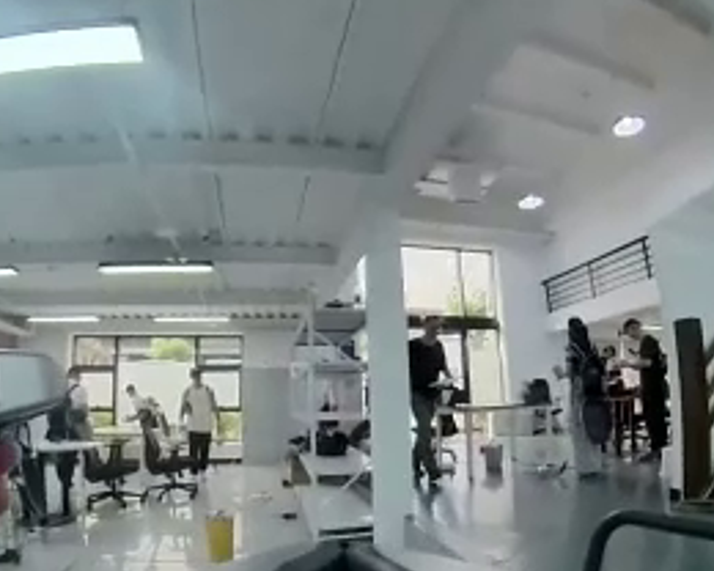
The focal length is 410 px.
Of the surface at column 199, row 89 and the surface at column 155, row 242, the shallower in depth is the surface at column 199, row 89.
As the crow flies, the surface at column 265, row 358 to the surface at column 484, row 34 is 452 cm.
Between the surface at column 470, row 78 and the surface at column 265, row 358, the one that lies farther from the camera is the surface at column 265, row 358.
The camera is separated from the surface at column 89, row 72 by 192 cm.
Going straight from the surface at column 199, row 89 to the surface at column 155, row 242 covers 213 cm.
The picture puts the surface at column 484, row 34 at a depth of 165 cm.
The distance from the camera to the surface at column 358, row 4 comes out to 175 cm.
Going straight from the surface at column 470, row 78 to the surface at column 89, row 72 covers 195 cm.
